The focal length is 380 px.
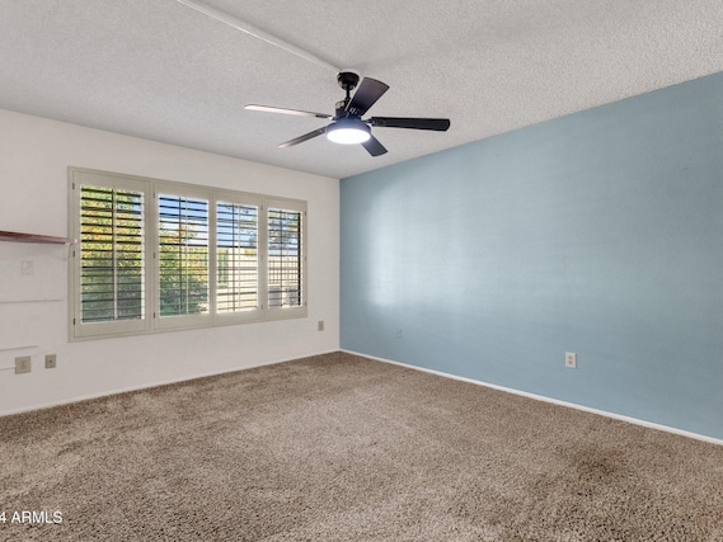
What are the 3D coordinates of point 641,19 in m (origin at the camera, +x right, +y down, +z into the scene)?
(1.45, -1.30, 1.92)

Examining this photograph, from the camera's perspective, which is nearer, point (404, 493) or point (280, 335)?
point (404, 493)

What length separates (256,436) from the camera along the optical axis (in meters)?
2.65

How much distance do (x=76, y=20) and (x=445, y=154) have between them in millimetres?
3083

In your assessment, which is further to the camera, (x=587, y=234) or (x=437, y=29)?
(x=587, y=234)

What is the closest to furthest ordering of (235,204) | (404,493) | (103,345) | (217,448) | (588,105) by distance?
(404,493) < (217,448) < (588,105) < (103,345) < (235,204)

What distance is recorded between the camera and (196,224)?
13.2ft

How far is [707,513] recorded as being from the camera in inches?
67.6

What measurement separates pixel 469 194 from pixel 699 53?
194 centimetres

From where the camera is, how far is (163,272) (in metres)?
3.80

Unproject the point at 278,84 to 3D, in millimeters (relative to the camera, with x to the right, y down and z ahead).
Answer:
(-552, -1260, 2605)

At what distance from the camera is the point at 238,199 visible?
14.3ft

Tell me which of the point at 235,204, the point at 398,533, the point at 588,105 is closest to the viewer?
the point at 398,533

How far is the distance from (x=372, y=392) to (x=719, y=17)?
3.41 m

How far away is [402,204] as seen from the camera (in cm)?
451

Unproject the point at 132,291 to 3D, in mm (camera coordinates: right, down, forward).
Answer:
(-2105, 188, 3626)

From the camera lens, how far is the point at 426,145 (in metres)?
3.86

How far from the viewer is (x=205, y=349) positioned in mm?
4150

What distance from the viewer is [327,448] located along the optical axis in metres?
2.45

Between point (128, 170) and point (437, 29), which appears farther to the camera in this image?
point (128, 170)

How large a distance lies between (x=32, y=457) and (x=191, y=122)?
2612 mm

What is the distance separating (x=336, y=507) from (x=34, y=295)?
3025 millimetres

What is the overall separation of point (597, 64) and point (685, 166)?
37.9 inches
